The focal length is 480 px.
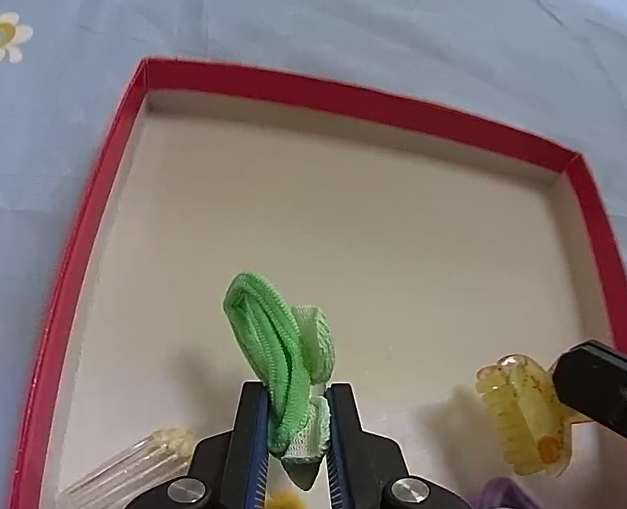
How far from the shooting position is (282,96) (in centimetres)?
19.8

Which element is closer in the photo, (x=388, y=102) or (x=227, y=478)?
(x=227, y=478)

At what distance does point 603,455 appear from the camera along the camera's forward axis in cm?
16.1

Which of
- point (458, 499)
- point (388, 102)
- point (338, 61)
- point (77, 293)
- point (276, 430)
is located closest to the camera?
point (458, 499)

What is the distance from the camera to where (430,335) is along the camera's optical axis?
0.569 feet

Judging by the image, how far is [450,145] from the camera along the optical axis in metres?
0.216

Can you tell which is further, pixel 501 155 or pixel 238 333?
pixel 501 155

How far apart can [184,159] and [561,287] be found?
0.173 metres

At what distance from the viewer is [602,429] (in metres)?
0.166

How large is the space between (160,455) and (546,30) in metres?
0.375

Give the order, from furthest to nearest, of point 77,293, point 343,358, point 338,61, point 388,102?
point 338,61 > point 388,102 > point 343,358 > point 77,293

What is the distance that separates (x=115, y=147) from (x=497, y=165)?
0.171 m

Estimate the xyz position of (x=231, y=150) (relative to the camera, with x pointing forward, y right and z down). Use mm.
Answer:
(194, -34, -43)

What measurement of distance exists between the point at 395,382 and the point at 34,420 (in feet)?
0.379

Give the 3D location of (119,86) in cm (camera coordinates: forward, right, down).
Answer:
(19.7, -8.6, -7.6)

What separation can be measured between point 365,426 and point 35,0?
0.273m

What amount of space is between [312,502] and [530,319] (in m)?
0.116

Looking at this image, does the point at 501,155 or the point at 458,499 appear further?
the point at 501,155

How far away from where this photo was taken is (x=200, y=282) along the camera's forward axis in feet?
0.535

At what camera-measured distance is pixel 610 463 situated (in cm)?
15.7

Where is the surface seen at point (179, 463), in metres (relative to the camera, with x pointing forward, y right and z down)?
(0.131, -0.040, 0.062)

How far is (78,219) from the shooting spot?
0.136 m

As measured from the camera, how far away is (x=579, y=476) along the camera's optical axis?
15.7 cm
